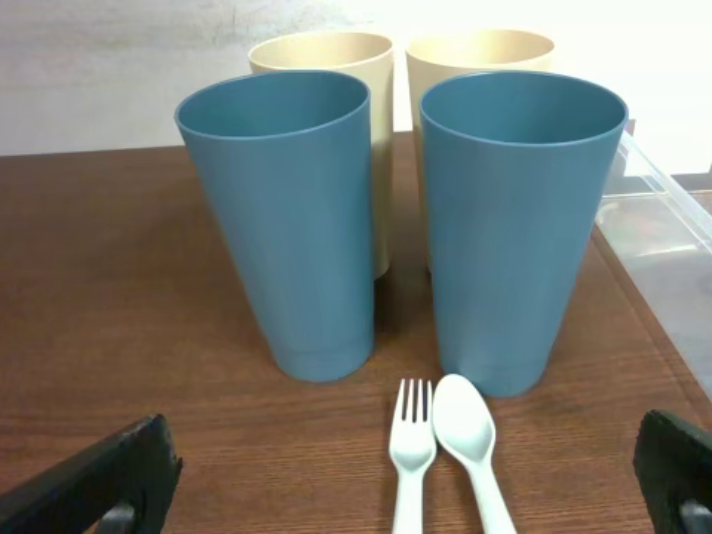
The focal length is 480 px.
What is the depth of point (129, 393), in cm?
30.2
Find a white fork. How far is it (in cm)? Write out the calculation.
Location: (411, 432)
Edges: (390, 456), (433, 456)
Apparent size = 433 - 390 = 43 px
Physical size: about 2.3 cm
Depth = focal length * physical size / apparent size = 480 * 2.3 / 43 = 25.7 cm
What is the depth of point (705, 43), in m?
0.57
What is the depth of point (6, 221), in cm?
47.1
